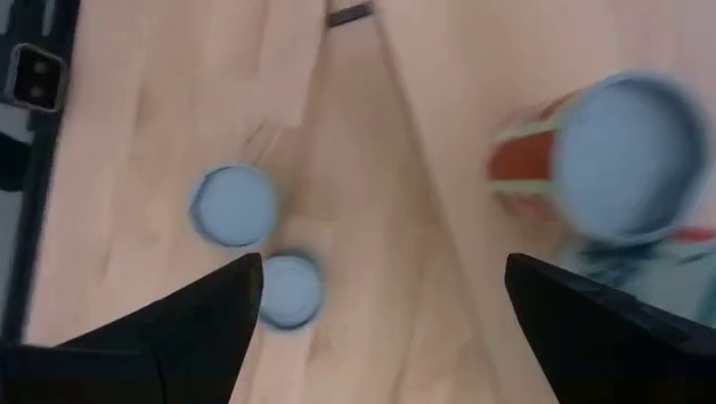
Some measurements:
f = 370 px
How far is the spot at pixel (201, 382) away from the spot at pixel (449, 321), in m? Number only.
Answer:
0.311
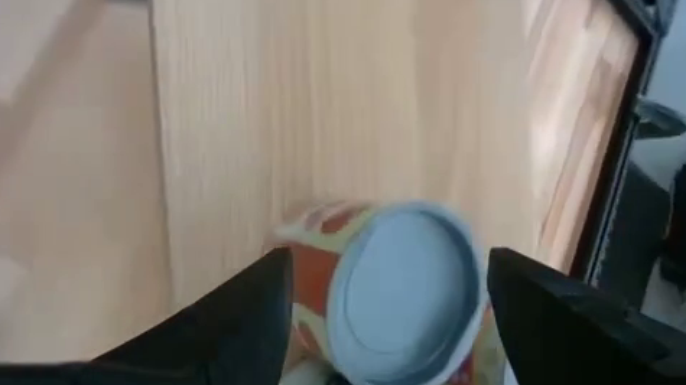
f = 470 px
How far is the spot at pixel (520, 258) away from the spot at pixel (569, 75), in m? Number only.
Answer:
0.495
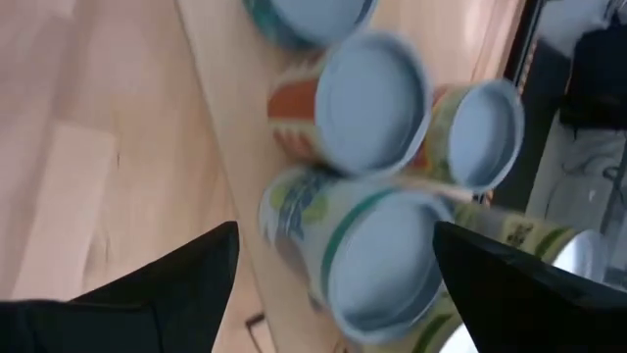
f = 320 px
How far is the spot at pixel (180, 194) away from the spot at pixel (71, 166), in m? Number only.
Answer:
0.089
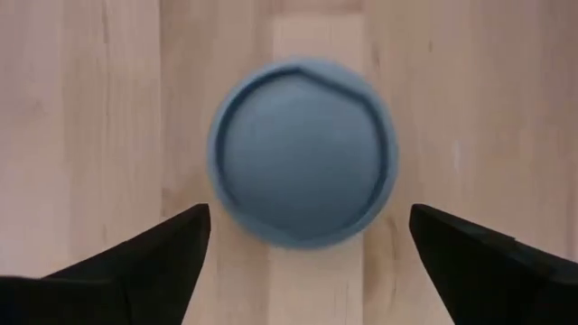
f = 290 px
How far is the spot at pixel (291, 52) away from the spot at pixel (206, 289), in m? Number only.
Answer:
0.115
